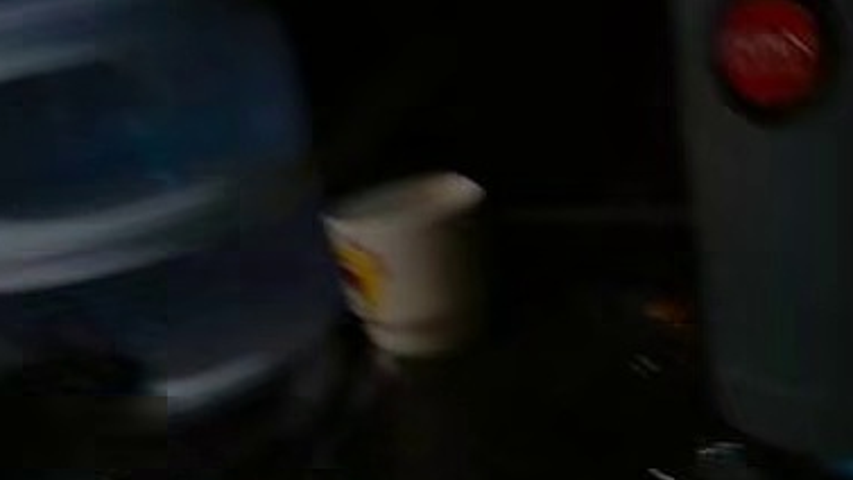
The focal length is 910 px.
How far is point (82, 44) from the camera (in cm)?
44.2
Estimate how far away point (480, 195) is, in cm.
50.7
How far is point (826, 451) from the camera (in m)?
0.361
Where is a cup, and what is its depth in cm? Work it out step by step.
Position in the image: (403, 236)
Edge pixels: (344, 289), (481, 249)
Span in the image = √((481 − 344)² + (289 − 249)²) = 143 px
Actual span ≈ 8.1 cm
Depth = focal length × actual span ÷ span in the image = 910 × 8.1 ÷ 143 = 51.5 cm
